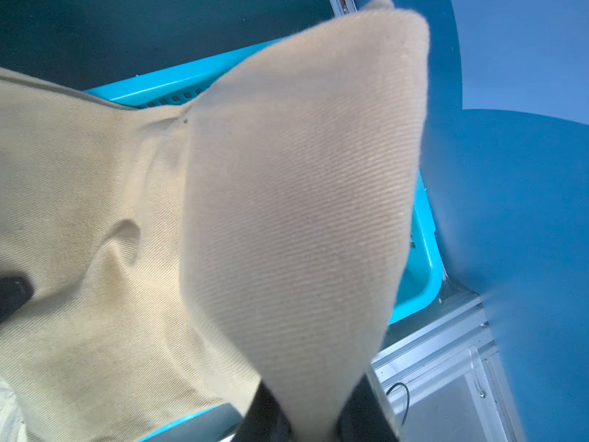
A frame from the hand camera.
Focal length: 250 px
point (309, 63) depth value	3.7 in
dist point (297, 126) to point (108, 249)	6.3 in
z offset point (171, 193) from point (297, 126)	2.9 in
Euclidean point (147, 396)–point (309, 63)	8.3 in
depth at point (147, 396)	6.7 in
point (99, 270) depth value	6.5 in
